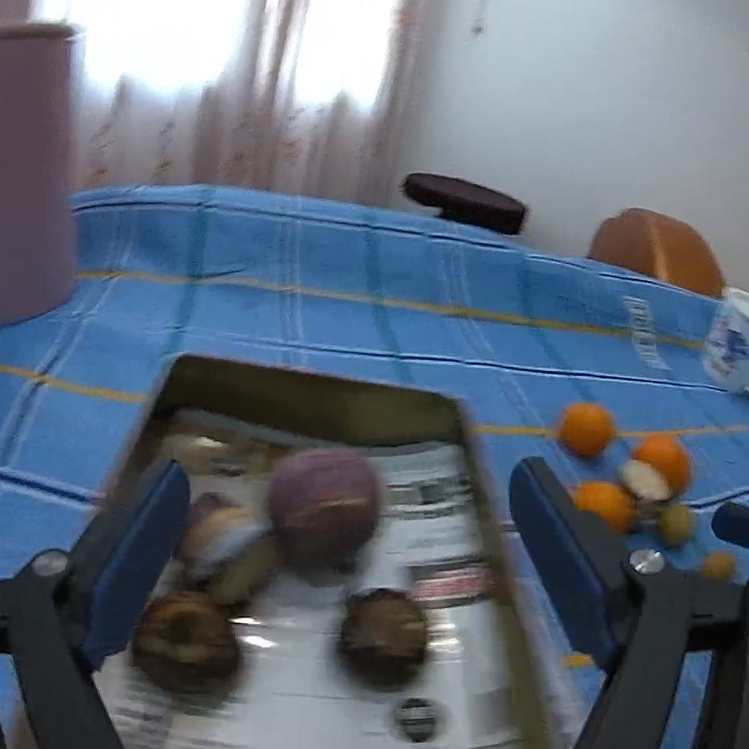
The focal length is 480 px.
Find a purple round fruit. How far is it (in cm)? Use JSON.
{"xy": [323, 492], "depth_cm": 16.5}
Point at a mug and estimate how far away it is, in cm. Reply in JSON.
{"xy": [747, 354], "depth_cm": 39.6}
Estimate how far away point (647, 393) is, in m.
0.374
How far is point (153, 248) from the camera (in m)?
0.396
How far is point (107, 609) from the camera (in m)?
0.066
